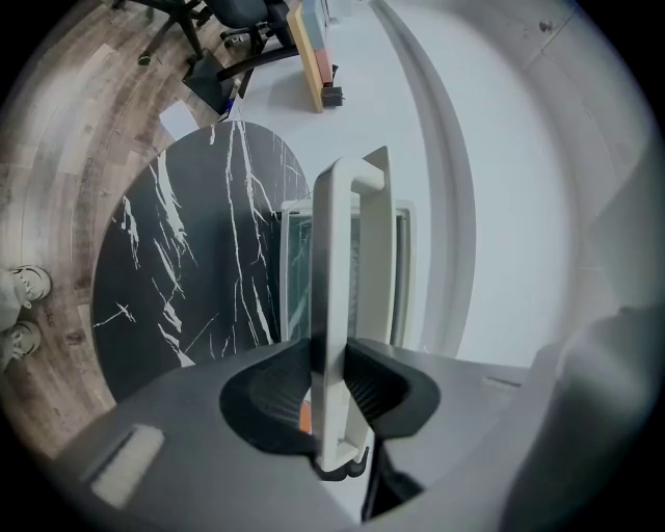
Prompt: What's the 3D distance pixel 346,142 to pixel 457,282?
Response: About 979 mm.

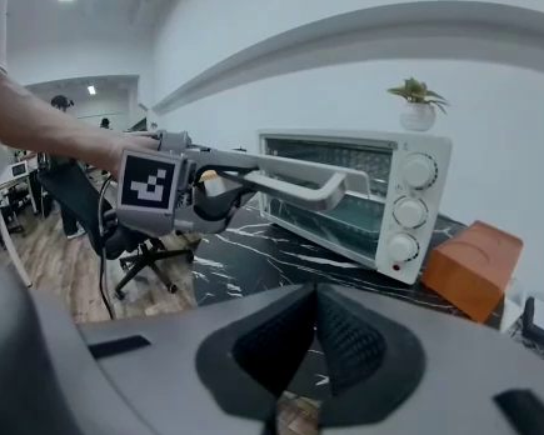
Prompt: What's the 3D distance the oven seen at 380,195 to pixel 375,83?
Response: About 670 mm.

